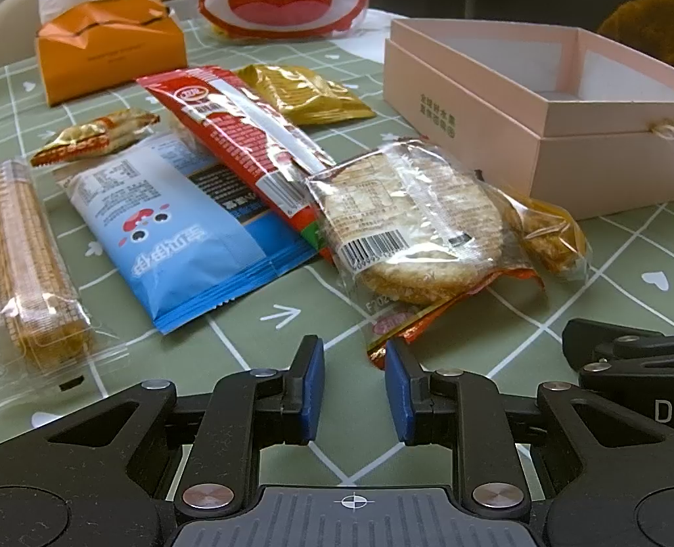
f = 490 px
Less than 8 centimeters from the camera: is that where the spot at (x=57, y=289) is?

no

What's the z-distance of the spot at (x=244, y=415) from the camera?

8.6 centimeters

Say how far the spot at (x=553, y=442) is from the spot at (x=244, y=415).

5.6 centimeters

